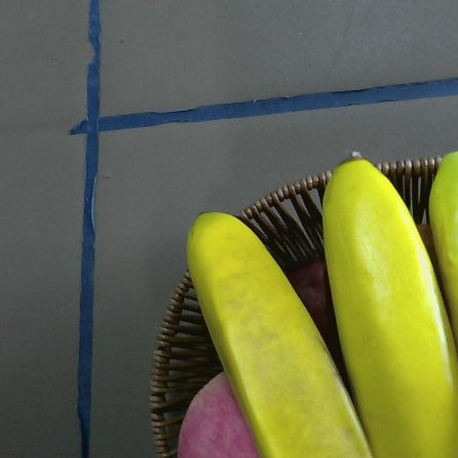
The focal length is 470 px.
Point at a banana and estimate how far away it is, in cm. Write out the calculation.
Position in the image: (392, 322)
Endpoints: (341, 343), (447, 318)
Size in pixels = √((447 − 341)² + (343 − 318)²) = 109 px
Physical size ≈ 3.5 cm
Depth = focal length × physical size ÷ size in pixels = 470 × 3.5 ÷ 109 = 15.1 cm
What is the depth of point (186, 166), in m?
0.29
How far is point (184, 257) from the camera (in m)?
0.29
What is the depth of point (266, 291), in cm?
17.5
